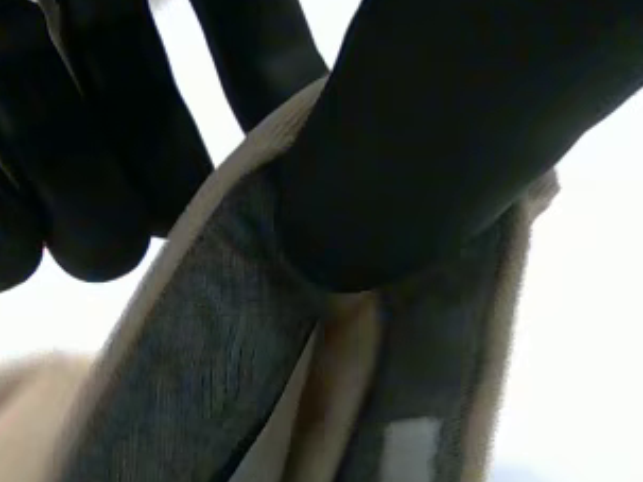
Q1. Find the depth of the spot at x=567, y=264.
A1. Approximately 258 mm.

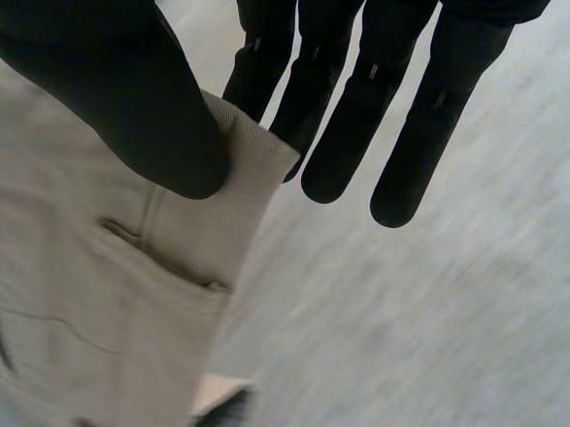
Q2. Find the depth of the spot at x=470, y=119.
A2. Approximately 491 mm.

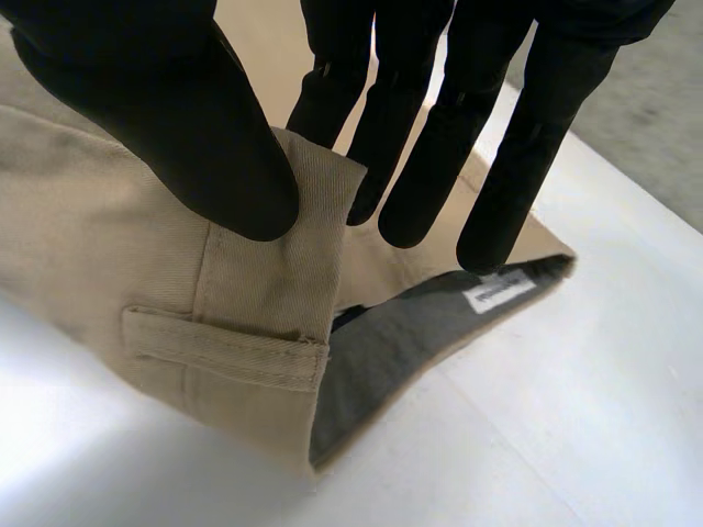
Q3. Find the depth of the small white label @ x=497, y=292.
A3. Approximately 281 mm.

